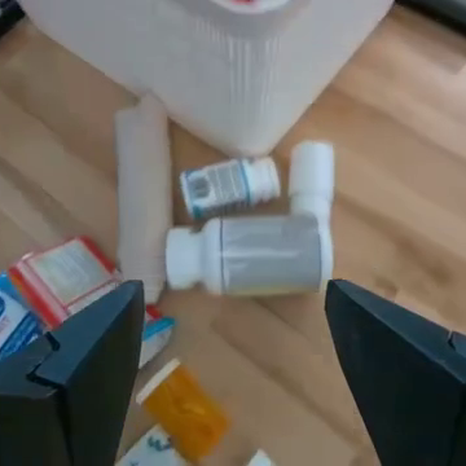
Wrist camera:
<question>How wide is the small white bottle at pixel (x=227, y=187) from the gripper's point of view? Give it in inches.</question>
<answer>1.7 inches.</answer>
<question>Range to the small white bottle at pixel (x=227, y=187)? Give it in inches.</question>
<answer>14.1 inches.</answer>
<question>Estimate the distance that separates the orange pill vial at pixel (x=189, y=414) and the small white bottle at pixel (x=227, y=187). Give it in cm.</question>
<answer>18.6 centimetres.</answer>
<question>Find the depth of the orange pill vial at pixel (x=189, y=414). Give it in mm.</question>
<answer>326 millimetres.</answer>
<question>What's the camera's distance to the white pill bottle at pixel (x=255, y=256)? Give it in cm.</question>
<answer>32.4 centimetres.</answer>
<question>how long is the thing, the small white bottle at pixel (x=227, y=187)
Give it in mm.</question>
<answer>83 millimetres.</answer>
